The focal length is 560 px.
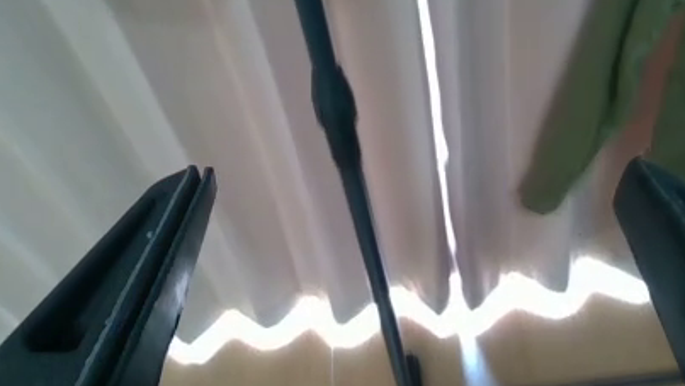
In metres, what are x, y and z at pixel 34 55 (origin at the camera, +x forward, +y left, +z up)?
(0.765, 0.407, 0.183)

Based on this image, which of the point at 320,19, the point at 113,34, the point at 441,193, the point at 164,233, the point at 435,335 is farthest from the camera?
the point at 435,335

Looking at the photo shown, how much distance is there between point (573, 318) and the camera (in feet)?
3.62

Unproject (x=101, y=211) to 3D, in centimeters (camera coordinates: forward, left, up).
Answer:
(98.3, 41.4, -3.2)

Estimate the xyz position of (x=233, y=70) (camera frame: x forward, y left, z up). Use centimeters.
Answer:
(77.2, 14.6, 16.6)

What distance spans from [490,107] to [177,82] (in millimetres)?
449

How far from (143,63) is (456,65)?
0.42 meters

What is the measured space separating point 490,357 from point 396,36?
26.78 inches

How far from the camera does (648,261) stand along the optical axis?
0.14 metres

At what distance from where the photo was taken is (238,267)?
1.10 meters

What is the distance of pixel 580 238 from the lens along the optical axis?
1.02 metres

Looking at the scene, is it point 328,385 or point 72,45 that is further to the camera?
point 328,385

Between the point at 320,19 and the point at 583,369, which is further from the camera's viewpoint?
the point at 583,369

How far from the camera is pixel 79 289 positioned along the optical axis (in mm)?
122

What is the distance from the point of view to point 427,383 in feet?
3.56

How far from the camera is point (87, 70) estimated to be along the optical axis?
30.83 inches

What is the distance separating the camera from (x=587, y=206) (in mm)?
948

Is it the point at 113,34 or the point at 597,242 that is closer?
the point at 113,34

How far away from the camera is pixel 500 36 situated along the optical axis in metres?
0.74

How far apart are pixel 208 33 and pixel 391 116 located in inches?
11.02

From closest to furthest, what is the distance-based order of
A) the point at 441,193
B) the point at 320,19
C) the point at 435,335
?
the point at 320,19 → the point at 441,193 → the point at 435,335

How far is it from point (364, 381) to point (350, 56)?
0.67 meters

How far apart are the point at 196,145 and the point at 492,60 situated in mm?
455
